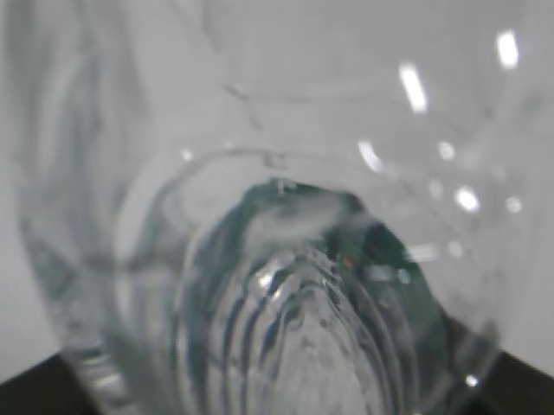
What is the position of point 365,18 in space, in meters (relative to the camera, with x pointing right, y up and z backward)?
(0.069, 0.137, -0.338)

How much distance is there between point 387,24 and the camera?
33.4cm

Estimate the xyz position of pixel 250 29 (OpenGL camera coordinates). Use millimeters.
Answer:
(-22, 126, -330)

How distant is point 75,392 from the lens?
6.5cm

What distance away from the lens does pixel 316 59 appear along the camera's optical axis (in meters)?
0.31

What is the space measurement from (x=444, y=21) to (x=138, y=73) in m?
0.24

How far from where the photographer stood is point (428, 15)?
13.38 inches

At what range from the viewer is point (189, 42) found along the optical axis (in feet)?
1.05

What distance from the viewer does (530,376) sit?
0.07 meters

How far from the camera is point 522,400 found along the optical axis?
0.200 ft

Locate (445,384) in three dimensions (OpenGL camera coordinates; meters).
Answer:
(0.029, -0.034, -0.075)

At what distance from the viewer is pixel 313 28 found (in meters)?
0.33

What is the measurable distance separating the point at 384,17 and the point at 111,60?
21.1cm

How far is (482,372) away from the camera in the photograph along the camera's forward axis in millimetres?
70
